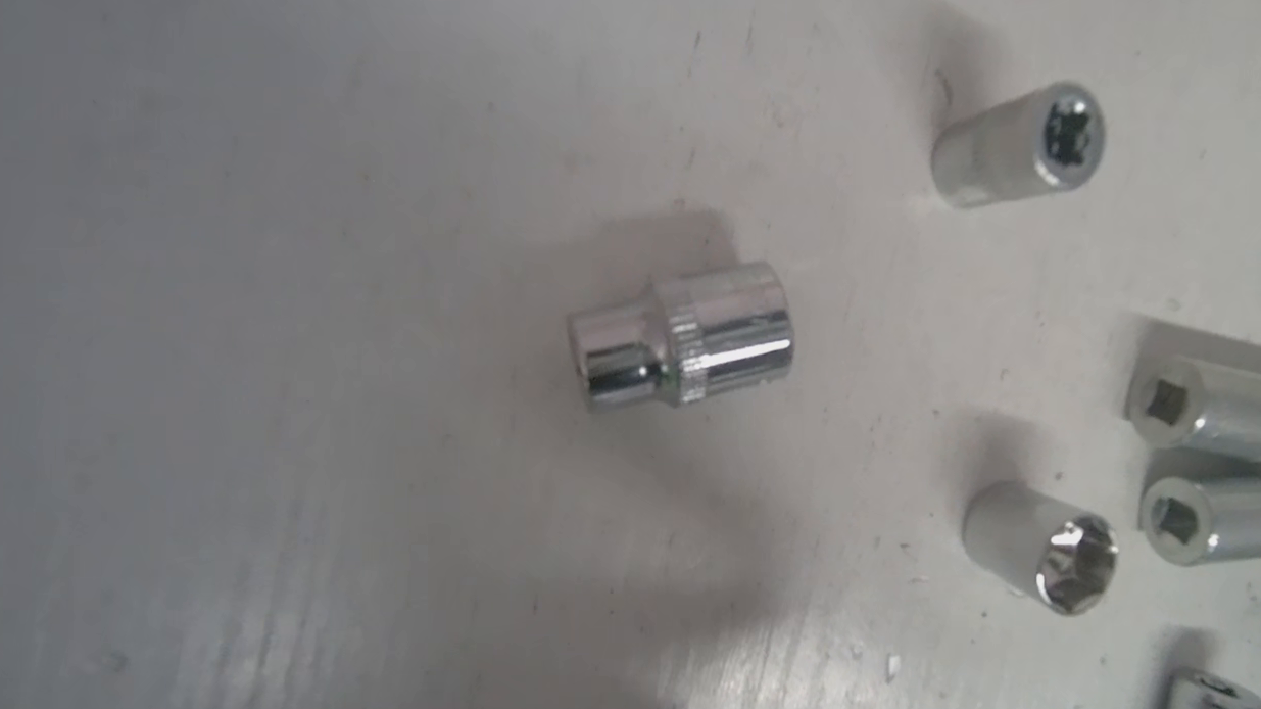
How wide is the short socket at [1047, 547] where the fingers would close on it? Answer: ~0.016 meters.
What's the distance to the short socket at [1047, 547] from the camera position? Answer: ~0.114 meters.
